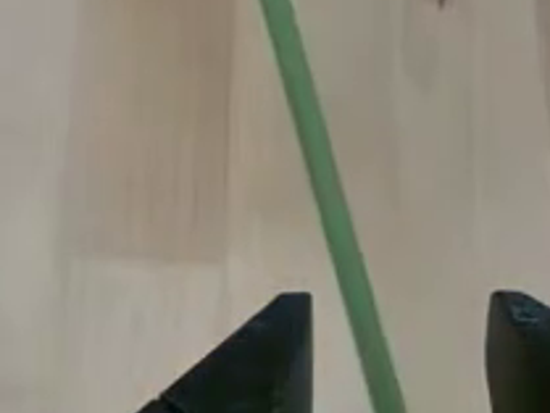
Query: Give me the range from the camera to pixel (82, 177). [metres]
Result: 0.247
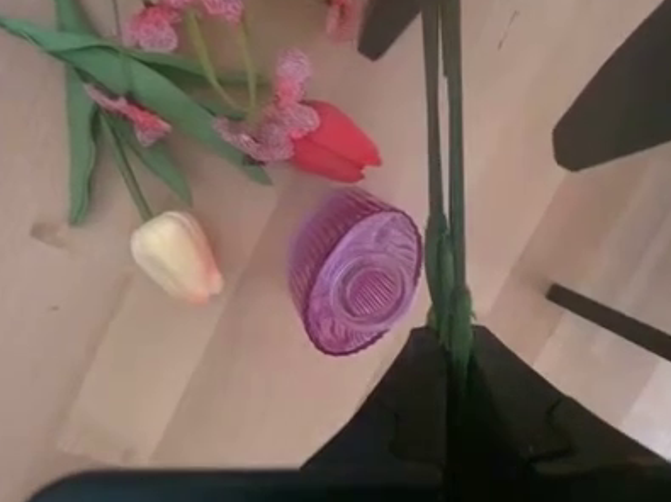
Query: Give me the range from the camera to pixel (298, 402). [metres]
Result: 0.305
